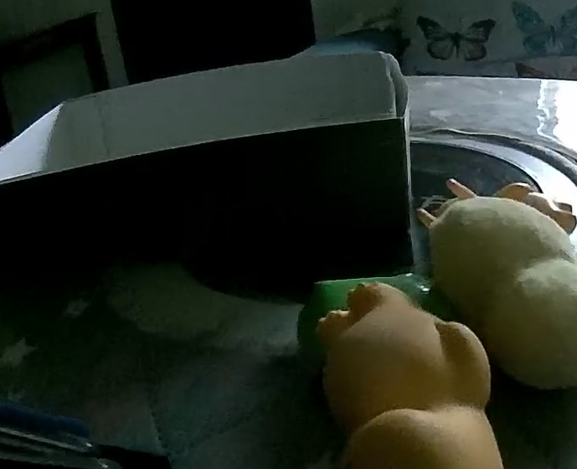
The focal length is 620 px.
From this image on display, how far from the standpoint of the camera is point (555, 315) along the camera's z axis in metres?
0.194

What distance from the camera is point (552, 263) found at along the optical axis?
21.2 cm

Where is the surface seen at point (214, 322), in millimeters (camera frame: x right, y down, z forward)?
(-36, 42, 301)

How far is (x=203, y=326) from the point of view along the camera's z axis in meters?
0.301

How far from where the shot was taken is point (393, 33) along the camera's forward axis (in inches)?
68.18

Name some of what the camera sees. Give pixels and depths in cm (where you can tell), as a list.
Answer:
- pale yellow plush duck (513, 291): 20.4 cm
- green toy (325, 307)
- open dark cardboard box (212, 182): 33.7 cm
- orange rubber duck (413, 416): 15.6 cm

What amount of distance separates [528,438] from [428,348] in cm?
5.7

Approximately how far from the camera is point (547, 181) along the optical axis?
38.0 centimetres

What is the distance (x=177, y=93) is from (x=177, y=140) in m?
0.041

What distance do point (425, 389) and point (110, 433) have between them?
0.459ft

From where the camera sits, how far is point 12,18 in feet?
8.351

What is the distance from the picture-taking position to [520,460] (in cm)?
19.1

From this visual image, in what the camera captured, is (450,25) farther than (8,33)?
No

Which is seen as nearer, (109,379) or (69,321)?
(109,379)

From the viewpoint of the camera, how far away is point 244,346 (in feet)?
0.920

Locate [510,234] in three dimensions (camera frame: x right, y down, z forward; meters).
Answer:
(0.080, -0.002, 0.218)

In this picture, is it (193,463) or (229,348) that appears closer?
(193,463)

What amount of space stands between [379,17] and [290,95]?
1.627m
